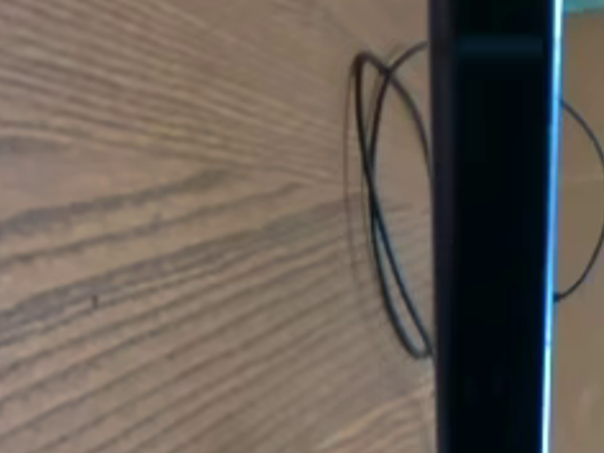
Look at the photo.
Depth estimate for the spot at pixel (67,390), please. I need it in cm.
roughly 23.8 centimeters
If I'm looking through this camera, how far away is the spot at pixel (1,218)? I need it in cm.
roughly 22.4 centimeters
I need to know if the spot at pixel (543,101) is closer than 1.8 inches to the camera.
no
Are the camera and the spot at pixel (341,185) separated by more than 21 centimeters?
yes
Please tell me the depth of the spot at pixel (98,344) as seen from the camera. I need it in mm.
roughly 252 millimeters
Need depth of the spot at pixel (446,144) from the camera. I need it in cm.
roughly 6.1 centimeters
